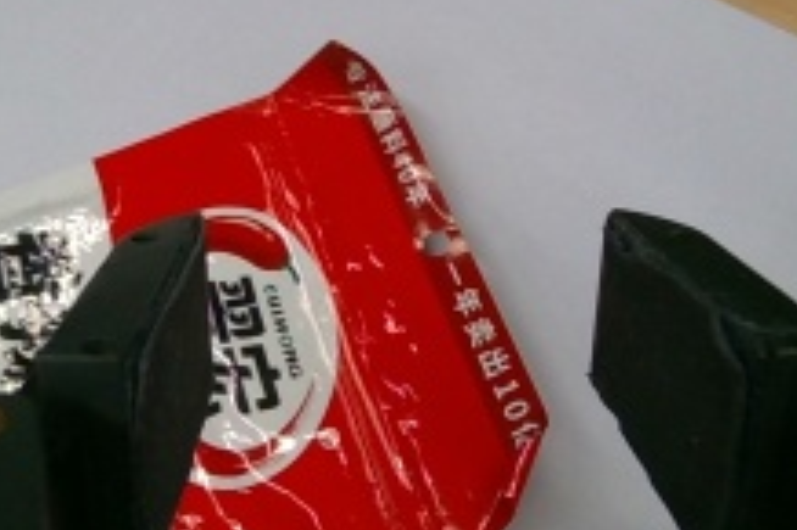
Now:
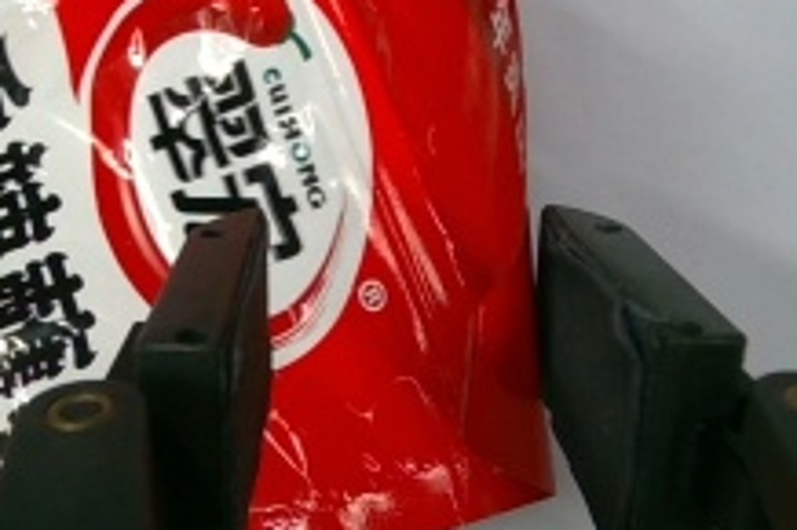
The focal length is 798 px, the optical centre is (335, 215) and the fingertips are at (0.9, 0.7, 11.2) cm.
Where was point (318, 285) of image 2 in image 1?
[290, 428]
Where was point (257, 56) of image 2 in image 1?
[260, 275]
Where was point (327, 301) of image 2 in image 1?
[295, 440]
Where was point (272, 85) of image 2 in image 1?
[269, 295]
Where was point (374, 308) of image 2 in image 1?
[330, 447]
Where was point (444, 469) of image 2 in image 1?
out of view
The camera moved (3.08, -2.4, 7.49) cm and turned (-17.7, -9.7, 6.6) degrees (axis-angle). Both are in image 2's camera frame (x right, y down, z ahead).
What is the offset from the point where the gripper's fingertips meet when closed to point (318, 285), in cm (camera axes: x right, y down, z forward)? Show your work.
In image 1: (290, 428)
Lens distortion: small
With the camera's turn undone = (290, 428) rotated by (17.7, 9.7, -6.6) degrees = (436, 173)
Parallax in x = 436 - 318 = 118 px
Pixels from centre = 436 - 335 = 101 px
Depth = (focal length * move right - pixels from centre * move ahead) / parallax = (798 * 3.08 - 101 * 7.49) / 118 = (2457.84 - 756.49) / 118 = 1701.35 / 118 = 14.4 cm
Right of the camera = (x - centre x) * depth / focal length = (318 - 335) * 14.4 / 798 = -0.3 cm
Down from the camera = (y - centre y) * depth / focal length = (285 - 215) * 14.4 / 798 = 1.3 cm
Offset = (right, down, depth) - fingertips = (-0.3, 1.3, 14.4) - (0.9, 0.7, 11.2) = (-1.2, 0.6, 3.2) cm
Would the fingertips close on that exact spot? no
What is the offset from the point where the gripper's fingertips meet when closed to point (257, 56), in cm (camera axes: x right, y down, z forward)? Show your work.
In image 1: (260, 275)
Lens distortion: small
With the camera's turn undone = (260, 275) rotated by (17.7, 9.7, -6.6) degrees = (389, 25)
Parallax in x = 389 - 257 = 132 px
Pixels from centre = 389 - 335 = 54 px
Depth = (focal length * move right - pixels from centre * move ahead) / parallax = (798 * 3.08 - 54 * 7.49) / 132 = (2457.84 - 404.46) / 132 = 2053.38 / 132 = 15.6 cm
Right of the camera = (x - centre x) * depth / focal length = (257 - 335) * 15.6 / 798 = -1.5 cm
Down from the camera = (y - centre y) * depth / focal length = (56 - 215) * 15.6 / 798 = -3.1 cm
Offset = (right, down, depth) - fingertips = (-1.5, -3.1, 15.6) - (0.9, 0.7, 11.2) = (-2.4, -3.8, 4.4) cm
Would the fingertips close on that exact spot? no
